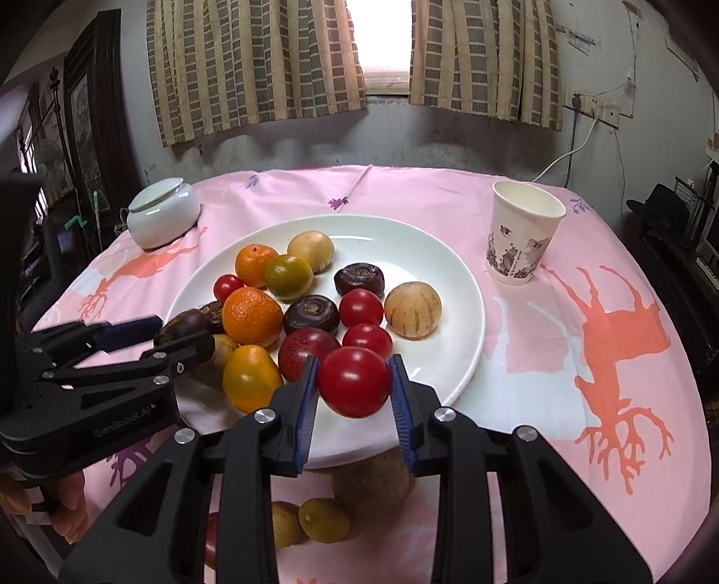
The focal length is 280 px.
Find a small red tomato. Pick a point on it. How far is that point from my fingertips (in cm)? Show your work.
Where the fingertips would meet: at (358, 369), depth ≈ 12.9 cm
Small red tomato: at (360, 307), depth ≈ 19.3 cm
Forward = object depth - fingertip depth = 19.3 - 12.9 = 6.4 cm
Right of the fingertips ≈ 0.2 cm
Down from the fingertips ≈ -2.7 cm
Straight-line distance = √(forward² + right² + down²) = √(6.4² + 0.2² + (-2.7)²) = 6.9 cm
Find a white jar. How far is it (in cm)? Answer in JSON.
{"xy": [166, 210], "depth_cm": 33.5}
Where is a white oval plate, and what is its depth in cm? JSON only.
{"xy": [443, 361], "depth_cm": 17.4}
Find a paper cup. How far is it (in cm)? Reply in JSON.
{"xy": [528, 215], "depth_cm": 18.0}
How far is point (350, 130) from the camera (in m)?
0.84
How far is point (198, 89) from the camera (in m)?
0.72
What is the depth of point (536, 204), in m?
0.22
